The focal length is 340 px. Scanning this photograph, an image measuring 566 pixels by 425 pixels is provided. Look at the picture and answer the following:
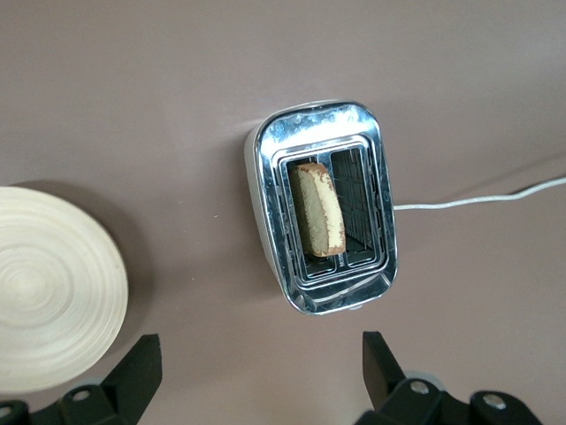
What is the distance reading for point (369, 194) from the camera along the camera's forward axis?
16.02 inches

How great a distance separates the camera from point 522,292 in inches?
27.44

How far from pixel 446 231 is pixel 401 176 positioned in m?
0.143

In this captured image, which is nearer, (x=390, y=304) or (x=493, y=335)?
(x=390, y=304)

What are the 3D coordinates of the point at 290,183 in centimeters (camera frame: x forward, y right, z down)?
(42.5, 0.7, -3.7)

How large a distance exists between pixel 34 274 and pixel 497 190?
2.604 feet

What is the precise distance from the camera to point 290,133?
373 mm

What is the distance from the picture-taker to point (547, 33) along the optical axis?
0.616 meters

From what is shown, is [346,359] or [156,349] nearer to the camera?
[156,349]

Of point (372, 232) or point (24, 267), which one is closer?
point (372, 232)

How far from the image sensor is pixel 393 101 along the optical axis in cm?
58.0

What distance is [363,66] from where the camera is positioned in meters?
0.561

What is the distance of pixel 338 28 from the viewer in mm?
542

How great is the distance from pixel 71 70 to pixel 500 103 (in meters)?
0.711

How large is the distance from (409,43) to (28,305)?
730mm

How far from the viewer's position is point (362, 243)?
0.462 m

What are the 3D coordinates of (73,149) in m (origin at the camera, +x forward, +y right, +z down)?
(0.496, -0.308, -0.094)
